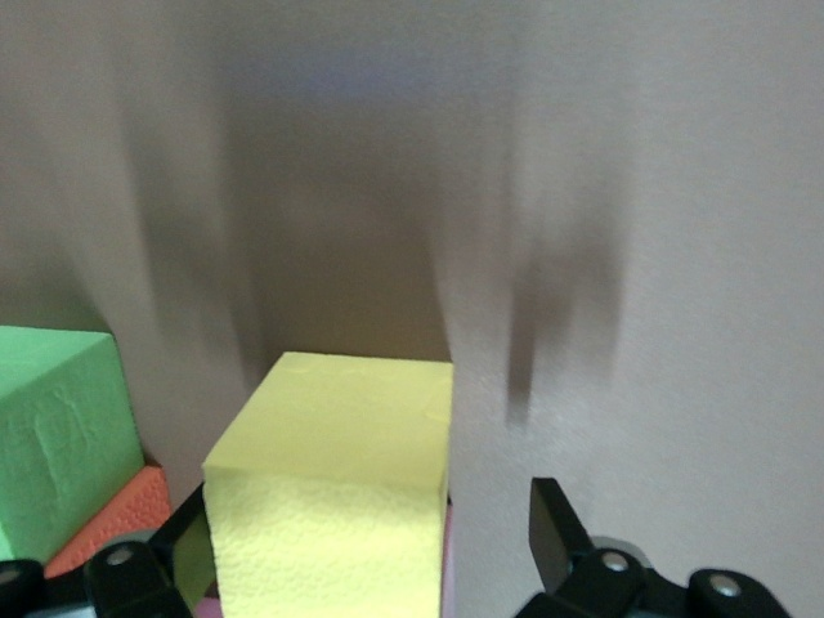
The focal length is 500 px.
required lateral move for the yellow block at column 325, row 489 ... Left
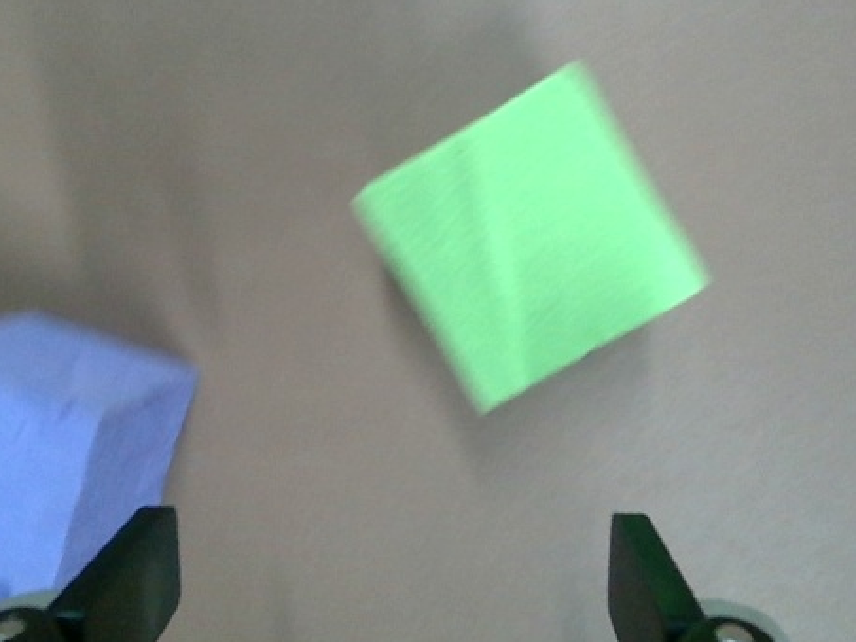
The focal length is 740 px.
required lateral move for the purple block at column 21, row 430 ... Left
